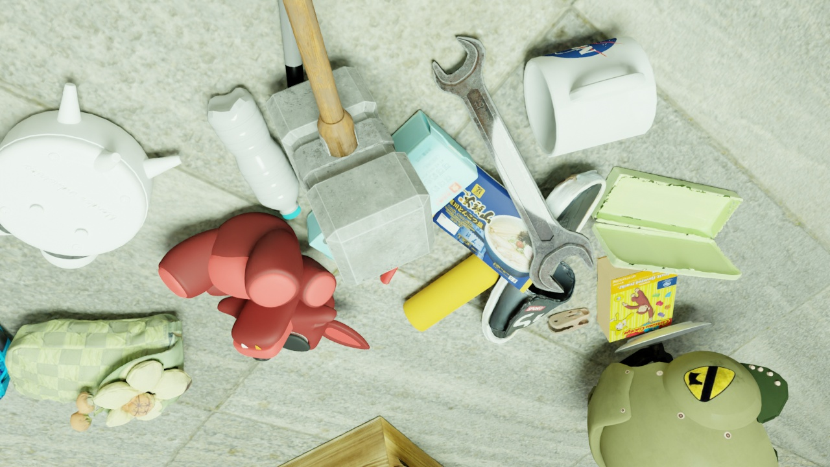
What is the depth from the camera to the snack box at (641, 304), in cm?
78.7
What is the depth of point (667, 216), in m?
0.649
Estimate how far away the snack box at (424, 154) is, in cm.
60.5
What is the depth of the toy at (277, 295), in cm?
62.3
